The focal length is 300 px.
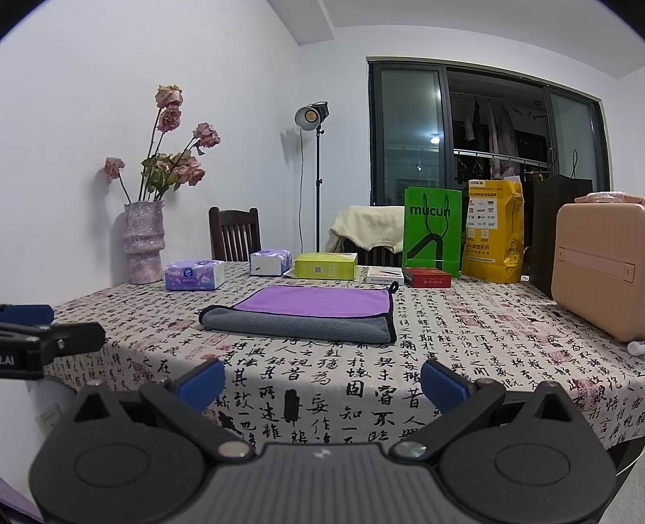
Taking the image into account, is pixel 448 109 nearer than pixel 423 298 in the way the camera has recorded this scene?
No

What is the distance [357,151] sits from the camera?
7.066ft

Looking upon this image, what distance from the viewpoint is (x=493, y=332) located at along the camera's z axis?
0.411 m

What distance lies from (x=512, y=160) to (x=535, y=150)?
0.747 m

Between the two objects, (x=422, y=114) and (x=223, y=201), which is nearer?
(x=223, y=201)

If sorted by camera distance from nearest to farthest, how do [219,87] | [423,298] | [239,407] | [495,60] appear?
[239,407], [423,298], [219,87], [495,60]

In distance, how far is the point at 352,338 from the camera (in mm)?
398

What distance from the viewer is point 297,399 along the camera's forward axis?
0.987 ft

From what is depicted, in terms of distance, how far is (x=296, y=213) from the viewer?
218.3cm

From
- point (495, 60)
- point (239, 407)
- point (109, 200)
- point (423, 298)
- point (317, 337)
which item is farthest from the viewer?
point (495, 60)

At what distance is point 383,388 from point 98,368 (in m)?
0.450

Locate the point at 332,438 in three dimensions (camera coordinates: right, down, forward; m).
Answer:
(0.009, 0.162, 0.299)

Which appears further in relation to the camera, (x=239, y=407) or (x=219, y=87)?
(x=219, y=87)

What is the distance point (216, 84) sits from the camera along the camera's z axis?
1106mm

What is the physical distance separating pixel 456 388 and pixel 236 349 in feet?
1.060

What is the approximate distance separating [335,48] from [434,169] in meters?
1.380

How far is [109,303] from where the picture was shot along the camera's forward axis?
0.561 metres

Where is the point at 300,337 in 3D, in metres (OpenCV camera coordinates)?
(-0.033, 0.066, 0.415)

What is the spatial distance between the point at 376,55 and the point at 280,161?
1.304 m

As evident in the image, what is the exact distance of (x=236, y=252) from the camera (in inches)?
56.50

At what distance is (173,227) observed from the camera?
100.8 cm

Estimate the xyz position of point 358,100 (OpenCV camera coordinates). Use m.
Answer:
(0.271, -1.530, 2.055)

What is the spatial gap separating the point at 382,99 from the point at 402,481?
2663 mm
